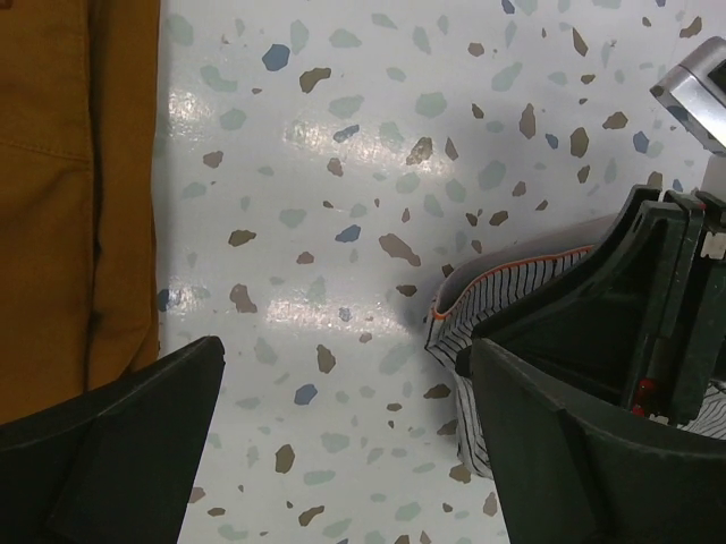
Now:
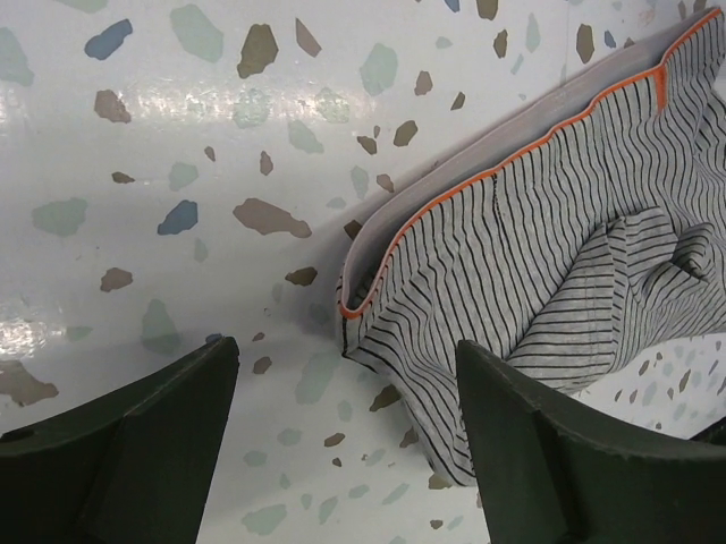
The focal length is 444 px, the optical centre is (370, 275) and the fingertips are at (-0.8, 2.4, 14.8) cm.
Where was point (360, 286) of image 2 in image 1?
[445, 305]
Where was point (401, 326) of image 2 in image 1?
[466, 343]
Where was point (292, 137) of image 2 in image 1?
[425, 204]
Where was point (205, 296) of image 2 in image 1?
[348, 283]
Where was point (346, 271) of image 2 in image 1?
[440, 292]
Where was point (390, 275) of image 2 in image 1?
[465, 305]
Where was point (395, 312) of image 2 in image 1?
[463, 332]
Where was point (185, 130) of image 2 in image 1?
[367, 187]
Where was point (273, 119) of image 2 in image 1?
[418, 191]
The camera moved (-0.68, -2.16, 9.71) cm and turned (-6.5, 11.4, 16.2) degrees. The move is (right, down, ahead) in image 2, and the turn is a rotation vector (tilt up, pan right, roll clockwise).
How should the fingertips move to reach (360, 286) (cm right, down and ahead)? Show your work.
In image 1: (445, 305)
Lens distortion: small
Corrected for the turn = (445, 305) rotated by (6.5, -11.4, -16.2) degrees = (355, 246)
Parallax in y = 246 - 286 = -40 px
Pixels from centre = 246 - 275 = -29 px
Depth = (focal length × move down - pixels from centre × move ahead) / parallax = (444 × (-2.16) - (-29) × 9.71) / (-40) = (-959.04 - (-281.59)) / (-40) = -677.45 / (-40) = 16.9 cm
Right of the camera = (x - centre x) × depth / focal length = (360 - 370) × 16.9 / 444 = -0.4 cm
Down from the camera = (y - centre y) × depth / focal length = (286 - 275) × 16.9 / 444 = 0.4 cm
Offset = (right, down, depth) - fingertips = (-0.4, 0.4, 16.9) - (-0.8, 2.4, 14.8) = (0.4, -2.0, 2.1) cm
Between the fingers? no
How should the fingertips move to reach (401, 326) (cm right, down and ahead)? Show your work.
In image 1: (466, 343)
Lens distortion: small
Corrected for the turn = (466, 343) rotated by (6.5, -11.4, -16.2) degrees = (384, 275)
Parallax in y = 275 - 326 = -51 px
Pixels from centre = 275 - 275 = 0 px
Depth = (focal length × move down - pixels from centre × move ahead) / parallax = (444 × (-2.16) - 0 × 9.71) / (-51) = (-959.04 - 0) / (-51) = -959.04 / (-51) = 18.8 cm
Right of the camera = (x - centre x) × depth / focal length = (401 - 370) × 18.8 / 444 = 1.3 cm
Down from the camera = (y - centre y) × depth / focal length = (326 - 275) × 18.8 / 444 = 2.2 cm
Offset = (right, down, depth) - fingertips = (1.3, 2.2, 18.8) - (-0.8, 2.4, 14.8) = (2.1, -0.2, 4.0) cm
Between the fingers? no
